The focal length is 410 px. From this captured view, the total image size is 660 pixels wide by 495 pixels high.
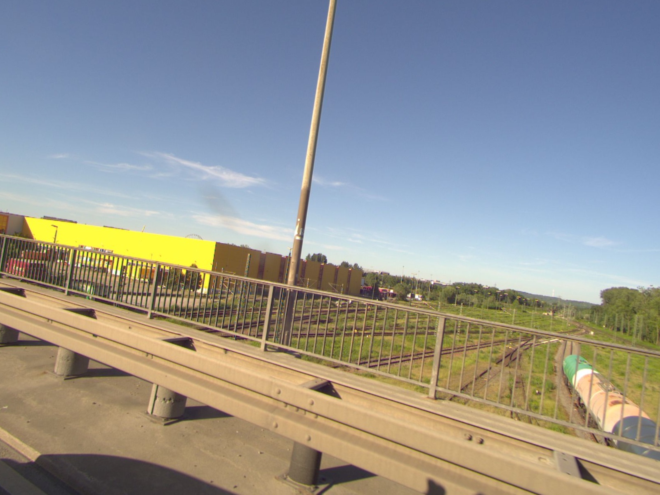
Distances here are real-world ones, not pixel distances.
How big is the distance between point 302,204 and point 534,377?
207 ft

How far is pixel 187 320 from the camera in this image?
55.6 m

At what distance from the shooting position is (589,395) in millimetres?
35585

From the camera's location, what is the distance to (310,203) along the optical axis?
600 cm

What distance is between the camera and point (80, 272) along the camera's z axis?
7.97 meters

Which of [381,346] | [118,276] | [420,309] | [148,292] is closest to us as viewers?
[420,309]

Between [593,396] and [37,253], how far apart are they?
40046mm

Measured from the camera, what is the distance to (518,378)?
56668 mm

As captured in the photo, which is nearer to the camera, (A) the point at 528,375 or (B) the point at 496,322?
(B) the point at 496,322

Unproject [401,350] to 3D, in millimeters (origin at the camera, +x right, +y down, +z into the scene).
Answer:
(11284, 15531, 64158)

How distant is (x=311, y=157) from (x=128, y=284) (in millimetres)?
4091

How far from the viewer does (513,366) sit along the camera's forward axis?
66.6 m

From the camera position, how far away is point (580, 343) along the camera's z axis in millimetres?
4220

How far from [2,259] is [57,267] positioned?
200 cm

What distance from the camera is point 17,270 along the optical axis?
9041 millimetres

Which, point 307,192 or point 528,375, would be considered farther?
point 528,375

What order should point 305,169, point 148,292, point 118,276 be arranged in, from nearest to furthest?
point 305,169 → point 148,292 → point 118,276

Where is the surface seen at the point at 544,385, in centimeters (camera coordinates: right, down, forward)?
(2762, 1711, 5347)

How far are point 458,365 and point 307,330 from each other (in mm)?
25803

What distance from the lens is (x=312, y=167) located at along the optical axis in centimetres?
632

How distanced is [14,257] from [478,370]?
191ft

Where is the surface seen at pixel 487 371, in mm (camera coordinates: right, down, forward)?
(22130, 16841, 57898)

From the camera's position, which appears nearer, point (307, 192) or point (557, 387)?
point (307, 192)
